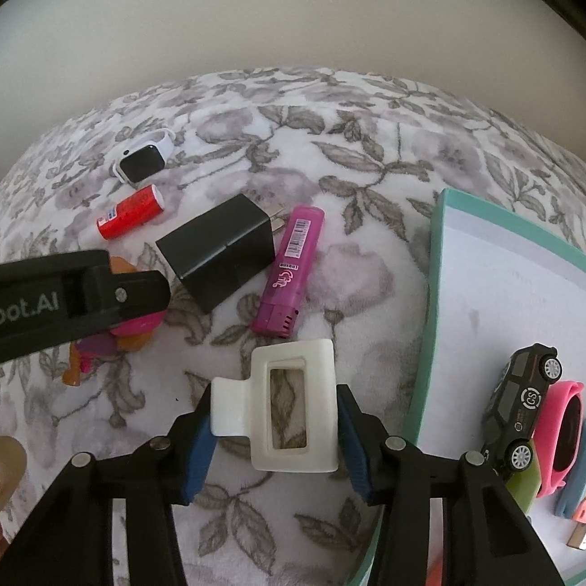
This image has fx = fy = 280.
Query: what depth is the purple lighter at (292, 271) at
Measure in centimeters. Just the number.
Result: 14.0
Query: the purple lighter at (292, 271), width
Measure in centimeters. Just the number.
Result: 1.9
